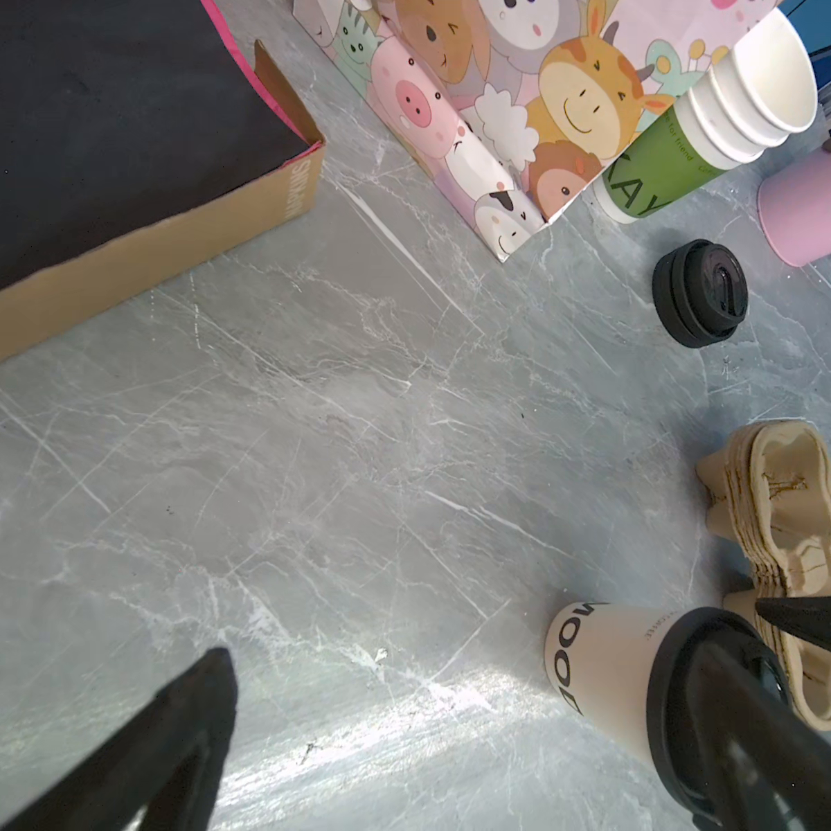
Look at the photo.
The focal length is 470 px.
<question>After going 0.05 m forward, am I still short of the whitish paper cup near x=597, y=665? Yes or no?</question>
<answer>Yes.</answer>
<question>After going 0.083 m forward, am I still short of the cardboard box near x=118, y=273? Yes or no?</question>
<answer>Yes.</answer>
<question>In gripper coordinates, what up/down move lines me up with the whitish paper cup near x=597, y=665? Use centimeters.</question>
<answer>Move 15.9 cm down.</answer>
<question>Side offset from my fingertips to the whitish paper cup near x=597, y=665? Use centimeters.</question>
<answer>About 7.6 cm right, I think.</answer>
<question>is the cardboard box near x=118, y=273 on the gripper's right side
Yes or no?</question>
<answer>No.</answer>
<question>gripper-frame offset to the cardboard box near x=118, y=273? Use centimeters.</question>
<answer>The gripper should go 16.1 cm left, 4.3 cm up and 15.6 cm forward.</answer>
